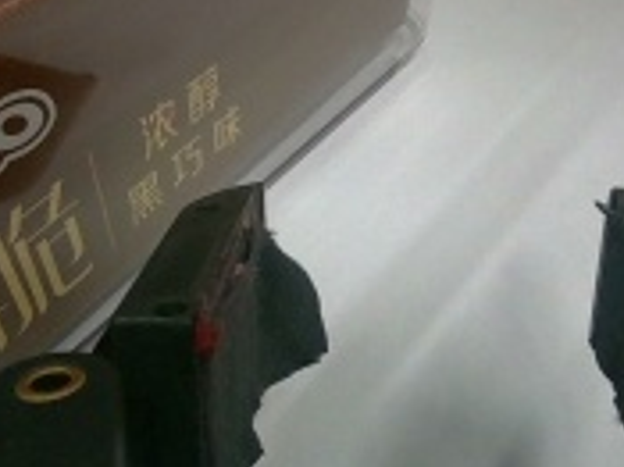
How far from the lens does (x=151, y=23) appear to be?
0.319ft

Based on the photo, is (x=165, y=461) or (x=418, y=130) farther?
(x=418, y=130)

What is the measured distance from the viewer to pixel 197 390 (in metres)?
0.07

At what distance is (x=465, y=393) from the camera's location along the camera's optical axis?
124mm

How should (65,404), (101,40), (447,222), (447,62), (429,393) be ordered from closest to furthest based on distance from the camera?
(65,404), (101,40), (429,393), (447,222), (447,62)

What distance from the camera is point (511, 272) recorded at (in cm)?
13.8

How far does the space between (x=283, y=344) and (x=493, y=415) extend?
0.149 feet

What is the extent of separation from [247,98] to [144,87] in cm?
2.6

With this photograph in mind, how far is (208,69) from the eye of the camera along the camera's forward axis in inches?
4.39

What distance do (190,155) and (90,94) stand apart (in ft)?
0.09

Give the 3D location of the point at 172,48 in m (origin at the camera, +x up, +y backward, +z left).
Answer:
(0.024, -0.103, 0.018)

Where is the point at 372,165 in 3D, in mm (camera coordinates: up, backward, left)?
(13, -151, -12)

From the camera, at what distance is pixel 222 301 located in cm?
7.5

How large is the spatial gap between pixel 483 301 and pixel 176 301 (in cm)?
7.6

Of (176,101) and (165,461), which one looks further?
(176,101)

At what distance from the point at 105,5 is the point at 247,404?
1.88 inches

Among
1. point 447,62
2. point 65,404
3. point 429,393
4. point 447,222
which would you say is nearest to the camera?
point 65,404

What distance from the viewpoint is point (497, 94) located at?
0.17 m

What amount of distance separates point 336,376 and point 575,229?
55 mm

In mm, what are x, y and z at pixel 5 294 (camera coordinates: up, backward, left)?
(-8, -99, 38)

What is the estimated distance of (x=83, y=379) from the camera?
7.0 centimetres

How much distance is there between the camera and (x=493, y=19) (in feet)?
0.59

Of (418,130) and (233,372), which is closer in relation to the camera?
(233,372)
